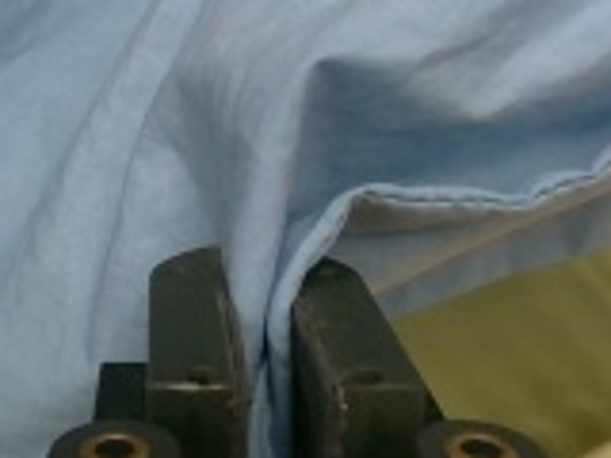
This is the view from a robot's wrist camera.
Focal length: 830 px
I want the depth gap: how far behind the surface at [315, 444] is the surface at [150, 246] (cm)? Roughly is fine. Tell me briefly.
3 centimeters farther.
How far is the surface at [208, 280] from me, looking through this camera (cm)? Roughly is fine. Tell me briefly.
About 10 centimeters from the camera.
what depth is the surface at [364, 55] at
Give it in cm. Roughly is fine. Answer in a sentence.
The depth is 10 centimeters.
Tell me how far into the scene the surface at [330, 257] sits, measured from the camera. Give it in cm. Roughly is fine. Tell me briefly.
Somewhere near 11 centimeters.
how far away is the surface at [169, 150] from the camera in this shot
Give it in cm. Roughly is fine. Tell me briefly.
11 centimeters or so.
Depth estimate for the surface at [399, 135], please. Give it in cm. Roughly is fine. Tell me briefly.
10 centimeters from the camera.
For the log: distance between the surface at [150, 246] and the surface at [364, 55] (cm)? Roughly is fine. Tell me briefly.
~4 centimeters
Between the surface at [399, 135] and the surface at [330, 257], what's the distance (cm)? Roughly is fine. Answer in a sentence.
That's roughly 2 centimeters.
